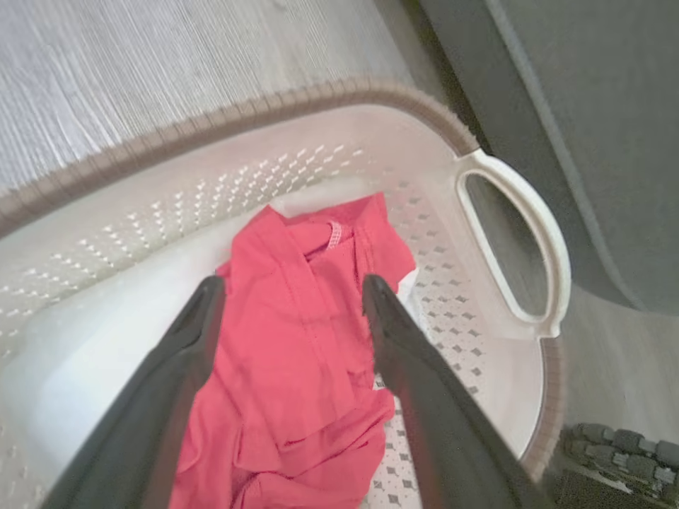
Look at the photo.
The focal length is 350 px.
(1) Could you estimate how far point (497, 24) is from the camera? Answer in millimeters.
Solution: 271 millimeters
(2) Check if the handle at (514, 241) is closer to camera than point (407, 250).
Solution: No
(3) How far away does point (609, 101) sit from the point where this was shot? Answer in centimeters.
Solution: 24.4 centimeters
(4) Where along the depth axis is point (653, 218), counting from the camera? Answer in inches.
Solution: 10.3 inches
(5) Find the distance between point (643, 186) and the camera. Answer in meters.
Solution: 0.255 meters
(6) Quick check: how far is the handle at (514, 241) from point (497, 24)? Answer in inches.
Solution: 9.4 inches
